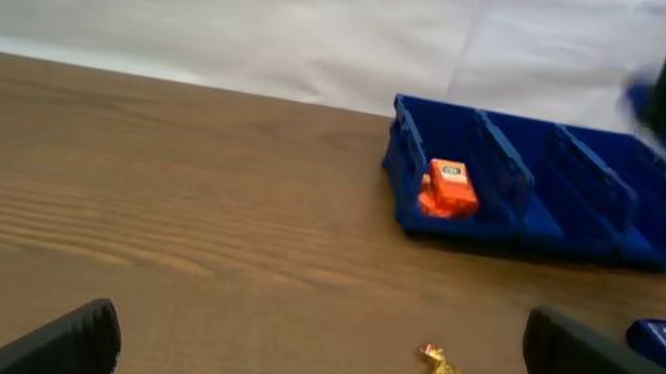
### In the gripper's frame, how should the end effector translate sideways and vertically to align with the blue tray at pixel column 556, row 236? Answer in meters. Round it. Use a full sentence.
The alignment correction needed for the blue tray at pixel column 556, row 236 in gripper coordinates is 0.21 meters to the right and 0.15 meters down.

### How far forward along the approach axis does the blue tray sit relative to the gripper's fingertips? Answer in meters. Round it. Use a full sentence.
The forward offset of the blue tray from the gripper's fingertips along the gripper's axis is 0.26 meters.

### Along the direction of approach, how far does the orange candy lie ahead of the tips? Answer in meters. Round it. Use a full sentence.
The orange candy lies ahead of the gripper tips, along the gripper axis, by 0.29 meters.

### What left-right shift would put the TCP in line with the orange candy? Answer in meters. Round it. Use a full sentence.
The lateral move that lines the hand up with the orange candy is 0.11 meters to the right.

